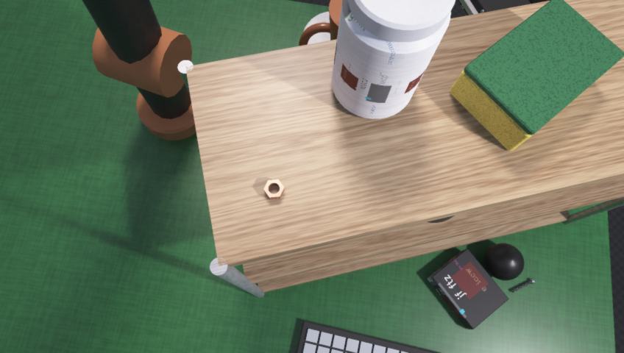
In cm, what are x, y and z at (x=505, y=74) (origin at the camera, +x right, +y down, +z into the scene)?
(13.9, -7.3, 31.2)

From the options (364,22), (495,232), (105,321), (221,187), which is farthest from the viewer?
(495,232)

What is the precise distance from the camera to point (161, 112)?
66.3 cm

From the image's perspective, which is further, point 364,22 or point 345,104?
point 345,104

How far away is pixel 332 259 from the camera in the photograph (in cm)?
47.2

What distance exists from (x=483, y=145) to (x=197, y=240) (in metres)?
0.462

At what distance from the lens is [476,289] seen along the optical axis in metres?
0.623

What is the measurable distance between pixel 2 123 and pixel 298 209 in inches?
25.27

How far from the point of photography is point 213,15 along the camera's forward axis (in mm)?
785

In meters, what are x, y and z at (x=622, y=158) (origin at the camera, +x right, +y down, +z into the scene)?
(0.240, -0.014, 0.335)

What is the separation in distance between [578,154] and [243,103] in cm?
26.2

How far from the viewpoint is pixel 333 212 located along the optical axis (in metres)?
0.314

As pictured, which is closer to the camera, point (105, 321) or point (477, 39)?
point (477, 39)

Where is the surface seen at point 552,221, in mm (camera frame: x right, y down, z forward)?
(371, 70, 669)

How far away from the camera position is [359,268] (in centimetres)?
63.7

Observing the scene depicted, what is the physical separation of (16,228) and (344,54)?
0.620 meters

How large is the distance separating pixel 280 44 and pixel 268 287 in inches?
16.62

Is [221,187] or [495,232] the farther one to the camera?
[495,232]

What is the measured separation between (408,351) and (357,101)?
0.431 meters

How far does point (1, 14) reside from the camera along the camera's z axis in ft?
2.533

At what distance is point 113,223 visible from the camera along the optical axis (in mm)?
662

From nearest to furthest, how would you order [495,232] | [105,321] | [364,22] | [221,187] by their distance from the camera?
[364,22], [221,187], [105,321], [495,232]

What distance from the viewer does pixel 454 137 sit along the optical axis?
1.103 feet
